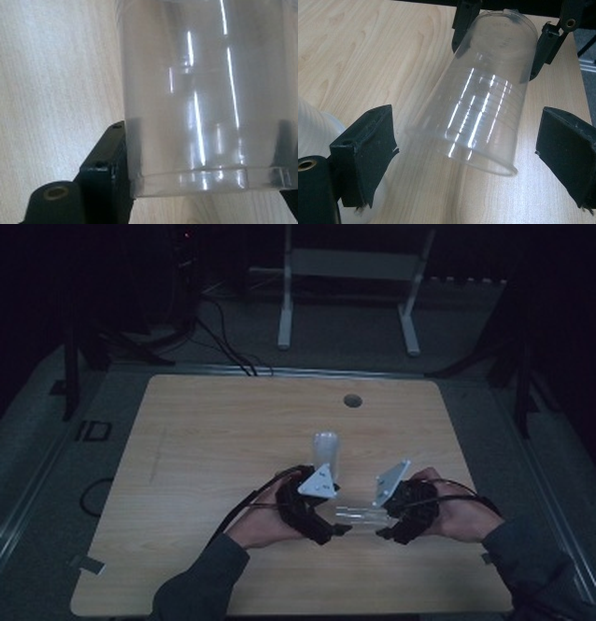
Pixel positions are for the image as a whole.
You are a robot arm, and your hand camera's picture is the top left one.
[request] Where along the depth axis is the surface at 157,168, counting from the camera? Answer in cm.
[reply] 7.4 cm
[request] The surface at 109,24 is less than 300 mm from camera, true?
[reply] Yes
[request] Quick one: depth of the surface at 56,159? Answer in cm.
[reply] 19.8 cm
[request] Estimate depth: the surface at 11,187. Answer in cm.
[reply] 19.7 cm
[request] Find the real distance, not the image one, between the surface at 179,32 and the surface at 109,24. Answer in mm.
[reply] 138 mm
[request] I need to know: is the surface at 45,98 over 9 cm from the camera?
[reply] Yes
